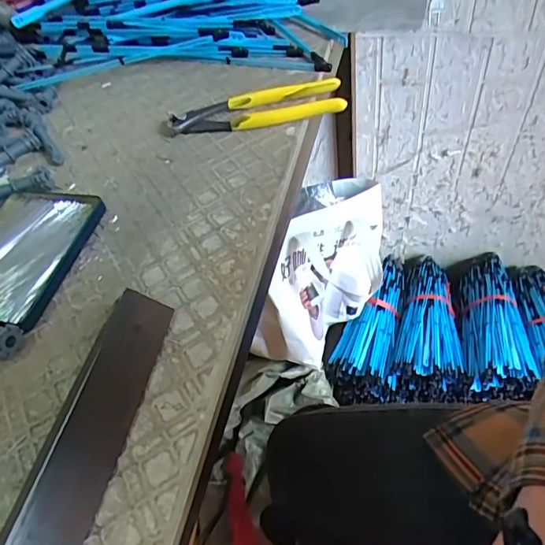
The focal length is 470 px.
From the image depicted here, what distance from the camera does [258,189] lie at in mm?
387

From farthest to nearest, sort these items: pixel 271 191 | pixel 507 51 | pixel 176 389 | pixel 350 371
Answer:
1. pixel 350 371
2. pixel 507 51
3. pixel 271 191
4. pixel 176 389

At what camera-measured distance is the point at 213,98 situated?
1.564 ft

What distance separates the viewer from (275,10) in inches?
21.00

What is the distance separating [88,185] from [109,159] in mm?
37

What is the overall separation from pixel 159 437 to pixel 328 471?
23.7cm

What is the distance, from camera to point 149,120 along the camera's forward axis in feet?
1.551

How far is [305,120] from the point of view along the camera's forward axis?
431mm

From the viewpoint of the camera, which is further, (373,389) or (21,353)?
(373,389)

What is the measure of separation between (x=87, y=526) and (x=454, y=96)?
73.7cm

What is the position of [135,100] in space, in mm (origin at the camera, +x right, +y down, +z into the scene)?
(-147, -184, 503)

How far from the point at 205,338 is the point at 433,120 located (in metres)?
0.634

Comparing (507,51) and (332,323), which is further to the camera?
(332,323)

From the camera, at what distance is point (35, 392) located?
301mm

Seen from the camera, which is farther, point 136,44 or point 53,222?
point 136,44

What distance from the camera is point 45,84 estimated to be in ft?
1.722

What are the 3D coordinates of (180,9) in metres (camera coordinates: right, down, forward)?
(-0.107, -0.308, 0.550)

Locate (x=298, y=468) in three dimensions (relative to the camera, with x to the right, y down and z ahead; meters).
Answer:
(0.026, 0.191, 0.460)

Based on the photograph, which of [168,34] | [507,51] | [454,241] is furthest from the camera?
[454,241]

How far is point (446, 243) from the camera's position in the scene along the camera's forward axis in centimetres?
101.1

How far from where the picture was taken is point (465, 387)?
853 mm

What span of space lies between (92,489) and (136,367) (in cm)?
7.1

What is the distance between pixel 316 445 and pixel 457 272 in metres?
0.735
